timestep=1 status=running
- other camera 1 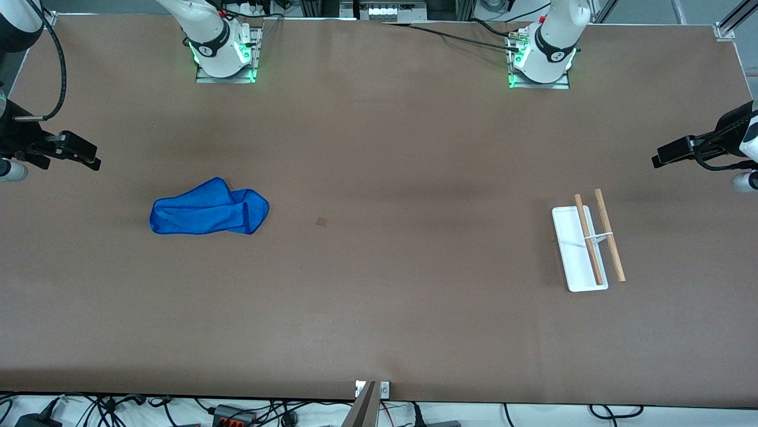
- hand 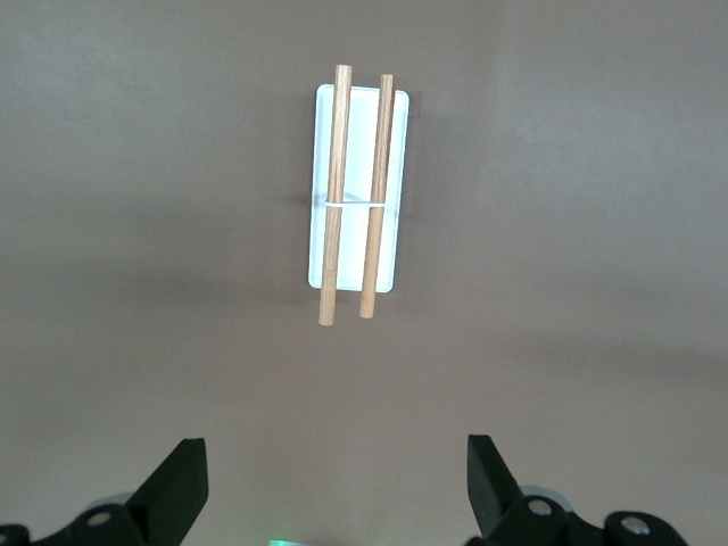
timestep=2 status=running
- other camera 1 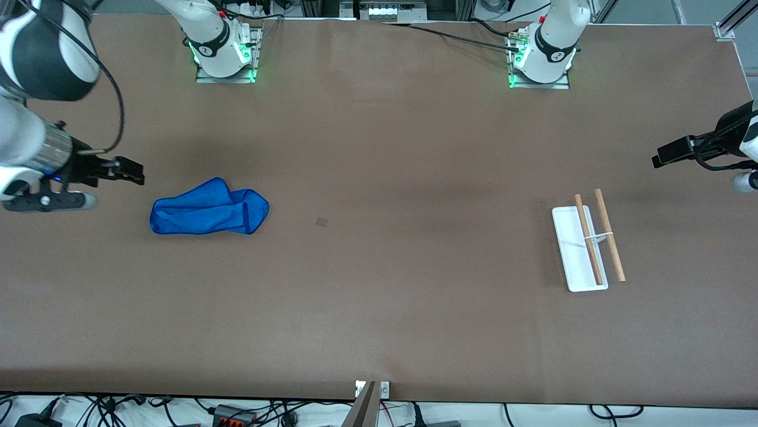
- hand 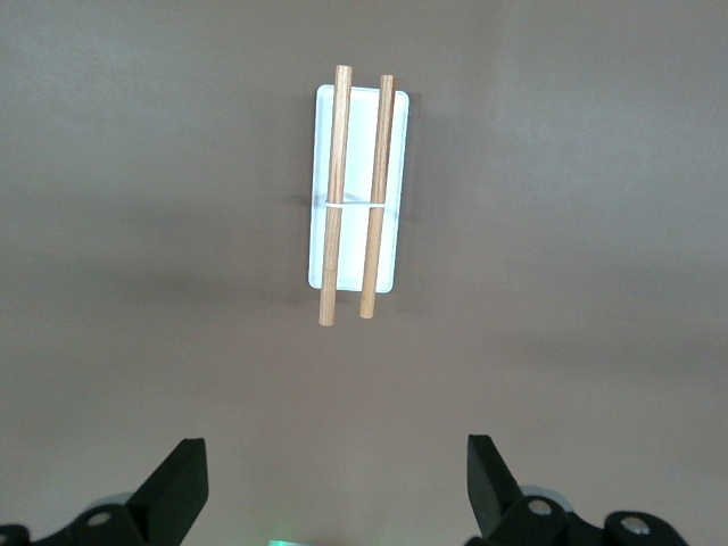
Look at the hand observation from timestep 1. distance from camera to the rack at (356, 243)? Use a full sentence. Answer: Seen from the camera, the rack at (356, 243) lies at a depth of 0.501 m.
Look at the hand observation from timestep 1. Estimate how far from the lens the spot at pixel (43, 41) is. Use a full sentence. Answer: As far as I can tell, the spot at pixel (43, 41) is 0.484 m from the camera.
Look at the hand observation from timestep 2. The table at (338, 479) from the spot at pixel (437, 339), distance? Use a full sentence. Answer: From the table at (338, 479) to the spot at pixel (437, 339) it is 0.253 m.
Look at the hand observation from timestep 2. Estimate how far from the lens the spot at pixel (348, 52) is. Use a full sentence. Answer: Relative to the camera, the spot at pixel (348, 52) sits at a depth of 0.493 m.
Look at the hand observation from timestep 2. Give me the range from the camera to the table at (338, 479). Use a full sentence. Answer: The distance from the camera to the table at (338, 479) is 0.631 m.
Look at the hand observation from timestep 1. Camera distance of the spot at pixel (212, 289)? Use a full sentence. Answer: The distance from the camera to the spot at pixel (212, 289) is 0.557 m.
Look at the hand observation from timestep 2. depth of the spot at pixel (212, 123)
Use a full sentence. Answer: The distance between the lens and the spot at pixel (212, 123) is 0.509 m.
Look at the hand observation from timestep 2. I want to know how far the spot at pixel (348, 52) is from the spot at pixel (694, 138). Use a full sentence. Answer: The spot at pixel (694, 138) lies at a distance from the spot at pixel (348, 52) of about 0.422 m.
